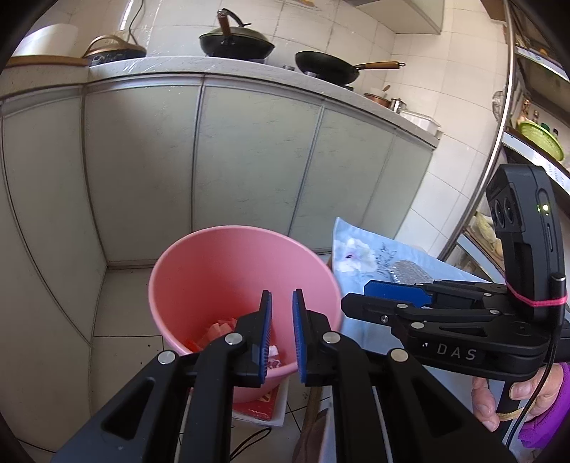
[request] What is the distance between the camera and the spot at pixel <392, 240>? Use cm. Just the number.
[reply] 38.8
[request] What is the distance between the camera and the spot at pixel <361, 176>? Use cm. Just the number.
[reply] 89.0
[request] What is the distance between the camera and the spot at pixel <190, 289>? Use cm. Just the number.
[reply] 29.4
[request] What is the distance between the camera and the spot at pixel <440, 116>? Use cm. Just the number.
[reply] 84.3
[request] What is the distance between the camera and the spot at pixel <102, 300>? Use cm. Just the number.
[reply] 59.0
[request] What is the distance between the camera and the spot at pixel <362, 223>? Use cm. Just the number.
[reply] 108.9
